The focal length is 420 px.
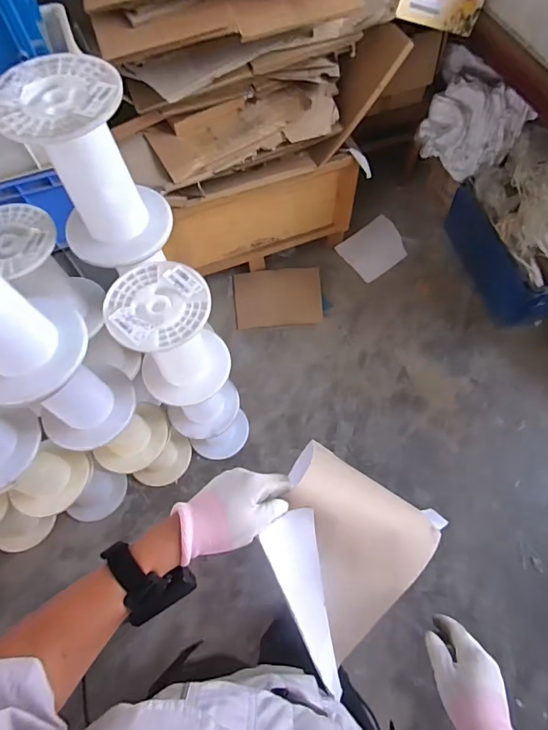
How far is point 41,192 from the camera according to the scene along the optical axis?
1.049 meters

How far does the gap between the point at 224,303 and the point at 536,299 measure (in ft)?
4.129

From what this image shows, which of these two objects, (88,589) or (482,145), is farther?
(482,145)

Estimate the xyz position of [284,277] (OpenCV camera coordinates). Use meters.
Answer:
(0.049, -0.393, 1.913)

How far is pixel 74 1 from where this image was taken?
3.728 feet

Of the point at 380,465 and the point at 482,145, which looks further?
the point at 482,145

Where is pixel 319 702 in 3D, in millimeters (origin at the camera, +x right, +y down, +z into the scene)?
(48, 353, 433)

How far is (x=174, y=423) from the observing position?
131.3 cm

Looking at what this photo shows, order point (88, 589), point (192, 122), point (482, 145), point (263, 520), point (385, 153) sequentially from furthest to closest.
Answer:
point (385, 153)
point (482, 145)
point (192, 122)
point (263, 520)
point (88, 589)

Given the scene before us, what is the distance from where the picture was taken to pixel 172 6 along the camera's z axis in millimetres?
1113

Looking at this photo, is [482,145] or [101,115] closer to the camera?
[101,115]

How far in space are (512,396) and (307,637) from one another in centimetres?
152.6

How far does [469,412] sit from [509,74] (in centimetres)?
120.2

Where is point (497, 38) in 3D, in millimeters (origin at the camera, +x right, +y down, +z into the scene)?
(746, -1088, 1402)

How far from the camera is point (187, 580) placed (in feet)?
1.467

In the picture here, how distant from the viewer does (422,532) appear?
0.619m

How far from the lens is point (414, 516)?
61.6 centimetres

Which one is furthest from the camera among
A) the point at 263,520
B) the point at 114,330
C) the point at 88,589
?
the point at 114,330

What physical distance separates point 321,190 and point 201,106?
0.549 metres

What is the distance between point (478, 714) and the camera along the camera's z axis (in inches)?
17.88

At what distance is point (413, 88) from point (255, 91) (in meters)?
0.724

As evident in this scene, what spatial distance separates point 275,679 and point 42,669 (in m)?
0.232

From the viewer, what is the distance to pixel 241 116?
138.2cm
